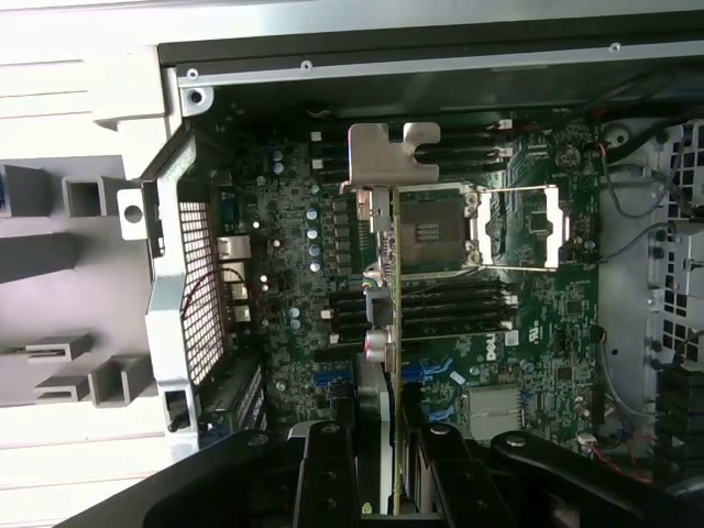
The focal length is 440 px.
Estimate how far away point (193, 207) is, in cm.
27.8
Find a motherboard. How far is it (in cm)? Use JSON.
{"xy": [497, 297], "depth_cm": 35.3}
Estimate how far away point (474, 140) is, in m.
0.337
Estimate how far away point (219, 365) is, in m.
0.308
